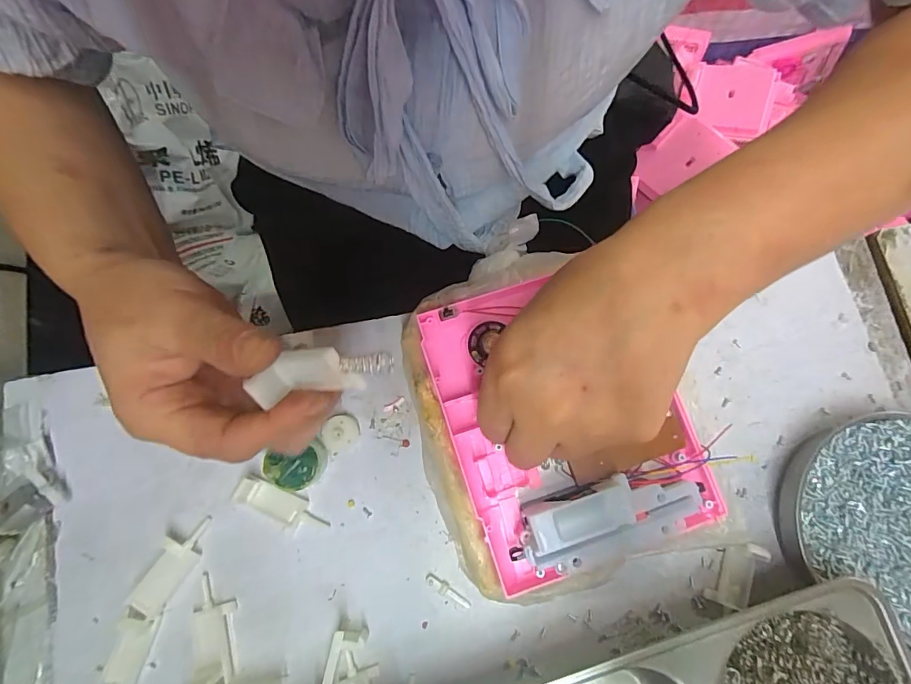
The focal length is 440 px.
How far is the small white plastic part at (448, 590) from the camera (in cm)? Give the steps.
Edge pixels: (426, 573), (468, 609)
True span ≈ 3.3 cm
Span in the image = √((468 − 426)² + (609 − 573)²) = 55 px
Distance = focal length × true span ÷ span in the image = 440 × 3.3 ÷ 55 = 26.4 cm
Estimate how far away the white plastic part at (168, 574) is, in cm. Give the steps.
Edge pixels: (207, 517), (143, 619)
True span ≈ 7.2 cm
Span in the image = √((207 − 143)² + (619 − 517)²) = 120 px
Distance = focal length × true span ÷ span in the image = 440 × 7.2 ÷ 120 = 26.4 cm
